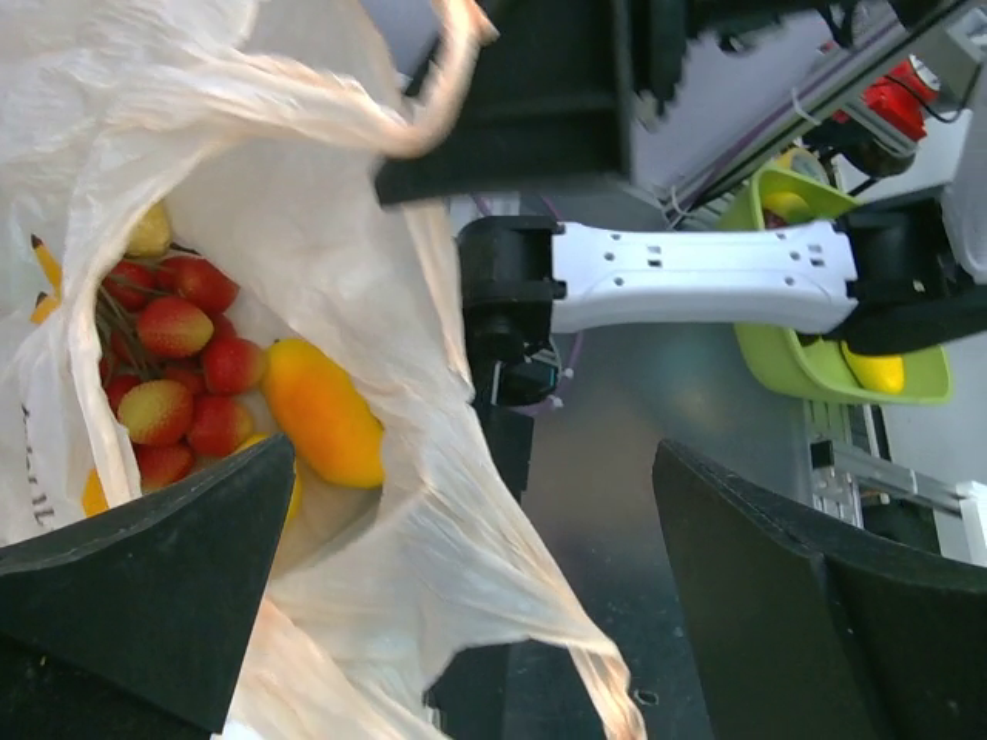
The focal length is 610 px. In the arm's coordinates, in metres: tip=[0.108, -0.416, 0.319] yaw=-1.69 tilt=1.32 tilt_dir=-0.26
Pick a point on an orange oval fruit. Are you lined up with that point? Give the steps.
Orange oval fruit: pixel (324, 417)
Where the gripper would land, going straight down: (268, 570)
Gap right in the image: about 0.012 m
Gap up in the image: about 0.090 m
Image right, in the arm's axes = (cos(yaw), sin(yaw)) = (cos(-1.69), sin(-1.69)) = (-0.119, -0.993)
Image up, in the arm's axes = (-sin(yaw), cos(yaw)) = (0.993, -0.119)
Move = gap right * image right + gap up * image up = 0.012 * (-0.119, -0.993) + 0.090 * (0.993, -0.119) = (0.088, -0.023) m
Target = tip + move = (0.108, -0.416) + (0.088, -0.023) = (0.196, -0.439) m
Distance to move = sqrt(0.088^2 + (-0.023)^2) = 0.091 m
Lined up (within 0.02 m)? 0.091 >= 0.02, so no
